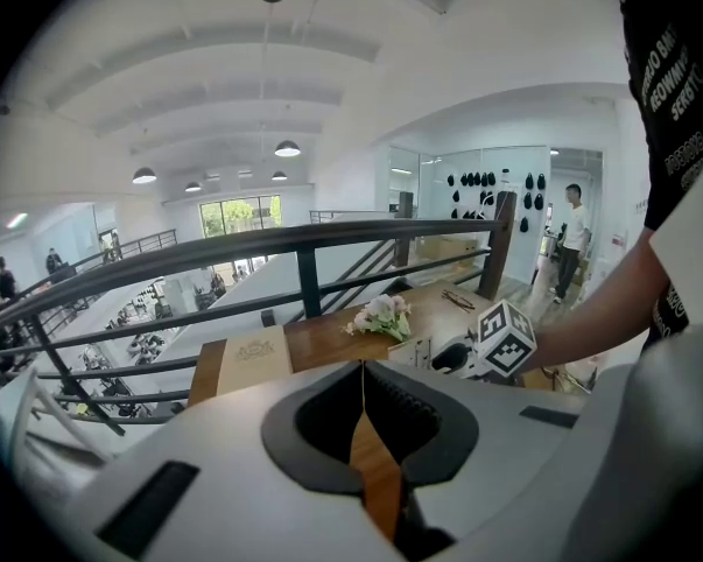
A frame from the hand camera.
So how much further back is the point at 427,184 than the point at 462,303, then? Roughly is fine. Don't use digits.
three hundred nine centimetres

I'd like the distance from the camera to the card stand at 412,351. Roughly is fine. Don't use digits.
twenty-seven centimetres

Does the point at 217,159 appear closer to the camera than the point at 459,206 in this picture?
nope

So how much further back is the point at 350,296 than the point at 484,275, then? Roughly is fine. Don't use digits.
one hundred twenty-two centimetres

